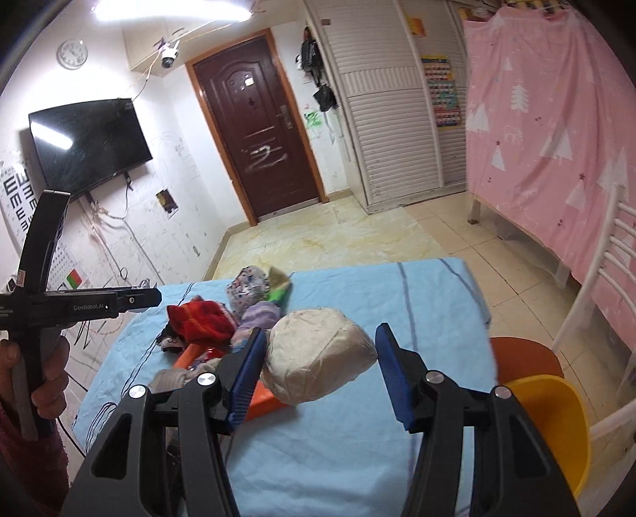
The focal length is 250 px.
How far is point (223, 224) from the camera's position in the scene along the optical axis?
256.8cm

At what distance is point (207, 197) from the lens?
90.36 inches

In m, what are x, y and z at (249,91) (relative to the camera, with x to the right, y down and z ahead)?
(-0.682, -1.761, 1.847)

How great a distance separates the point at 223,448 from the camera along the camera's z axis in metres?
0.168

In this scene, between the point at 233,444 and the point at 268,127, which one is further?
the point at 268,127

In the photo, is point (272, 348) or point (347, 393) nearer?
point (272, 348)

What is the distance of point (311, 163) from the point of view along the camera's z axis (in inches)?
90.92

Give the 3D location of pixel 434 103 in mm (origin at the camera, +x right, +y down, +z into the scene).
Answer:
(975, -1428, 1539)

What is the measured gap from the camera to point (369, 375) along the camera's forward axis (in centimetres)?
20.3

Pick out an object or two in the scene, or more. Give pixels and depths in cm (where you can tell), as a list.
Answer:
- orange tray [262, 402]: 18.6 cm
- table [397, 302]: 25.9 cm
- yellow bin [557, 429]

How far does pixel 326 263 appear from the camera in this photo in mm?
1690

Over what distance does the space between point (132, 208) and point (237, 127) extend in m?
1.422

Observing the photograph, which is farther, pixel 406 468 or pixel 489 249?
pixel 489 249

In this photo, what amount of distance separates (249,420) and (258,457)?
0.040m

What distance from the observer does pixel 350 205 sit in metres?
2.345

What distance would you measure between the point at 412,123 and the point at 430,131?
0.609 ft

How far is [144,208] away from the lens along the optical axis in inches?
49.97

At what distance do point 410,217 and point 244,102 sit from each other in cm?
192.6
